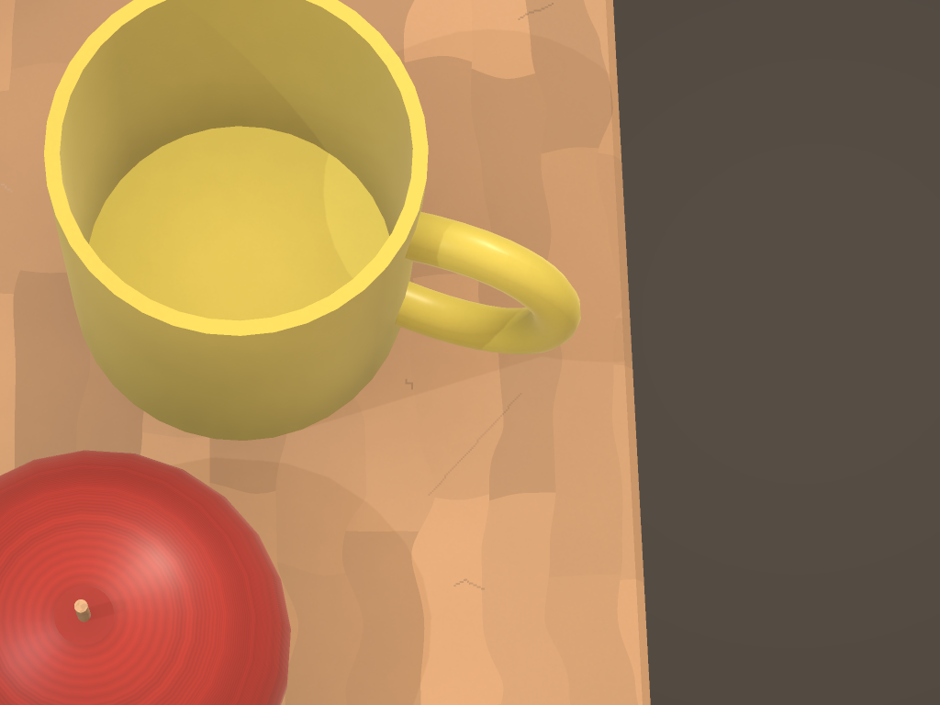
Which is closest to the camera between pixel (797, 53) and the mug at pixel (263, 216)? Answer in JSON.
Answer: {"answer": "mug at pixel (263, 216)"}
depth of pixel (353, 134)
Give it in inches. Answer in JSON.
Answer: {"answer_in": 25.4}
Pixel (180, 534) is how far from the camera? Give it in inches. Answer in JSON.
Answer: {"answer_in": 23.0}
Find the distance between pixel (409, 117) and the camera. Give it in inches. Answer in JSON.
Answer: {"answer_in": 23.1}
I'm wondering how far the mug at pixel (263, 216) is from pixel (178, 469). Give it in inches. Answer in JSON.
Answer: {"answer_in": 3.2}
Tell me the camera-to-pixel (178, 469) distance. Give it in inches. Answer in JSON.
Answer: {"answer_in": 23.9}
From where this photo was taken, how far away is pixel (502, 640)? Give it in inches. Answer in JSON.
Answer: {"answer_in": 25.6}
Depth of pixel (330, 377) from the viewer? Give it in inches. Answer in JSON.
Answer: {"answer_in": 24.6}
